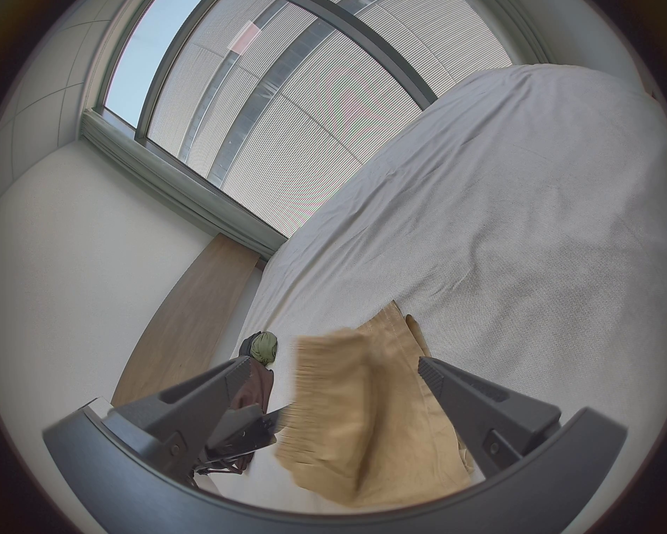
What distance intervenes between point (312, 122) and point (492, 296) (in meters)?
1.255

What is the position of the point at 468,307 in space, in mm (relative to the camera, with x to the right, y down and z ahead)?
(161, 49, 184)

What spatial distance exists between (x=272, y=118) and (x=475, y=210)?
1.253m

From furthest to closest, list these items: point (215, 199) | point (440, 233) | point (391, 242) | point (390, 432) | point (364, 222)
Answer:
point (215, 199), point (364, 222), point (391, 242), point (440, 233), point (390, 432)

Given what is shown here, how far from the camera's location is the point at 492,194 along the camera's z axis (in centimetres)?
22.3

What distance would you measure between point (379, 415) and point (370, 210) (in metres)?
0.505

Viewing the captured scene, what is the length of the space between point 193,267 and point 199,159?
82.7 cm

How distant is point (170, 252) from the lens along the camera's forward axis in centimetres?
101.0

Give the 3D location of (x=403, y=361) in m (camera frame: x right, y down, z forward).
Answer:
(0.087, 0.117, 0.202)

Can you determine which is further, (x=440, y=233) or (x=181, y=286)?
(x=181, y=286)

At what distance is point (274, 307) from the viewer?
716 millimetres

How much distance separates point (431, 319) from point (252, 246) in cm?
142.9

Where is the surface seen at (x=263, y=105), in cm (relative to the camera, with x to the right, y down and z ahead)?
(-43.9, -101.9, 86.9)

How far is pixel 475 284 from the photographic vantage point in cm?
18.9

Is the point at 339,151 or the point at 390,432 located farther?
the point at 339,151

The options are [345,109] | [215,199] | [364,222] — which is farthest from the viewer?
[215,199]

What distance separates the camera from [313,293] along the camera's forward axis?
52.4 centimetres

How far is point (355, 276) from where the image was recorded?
1.340 ft

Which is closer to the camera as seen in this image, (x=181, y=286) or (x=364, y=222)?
(x=364, y=222)

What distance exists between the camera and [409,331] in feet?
0.702

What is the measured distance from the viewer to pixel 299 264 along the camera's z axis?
0.777 meters

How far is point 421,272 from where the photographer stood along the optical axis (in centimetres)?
27.0

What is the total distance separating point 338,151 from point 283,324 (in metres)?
1.079
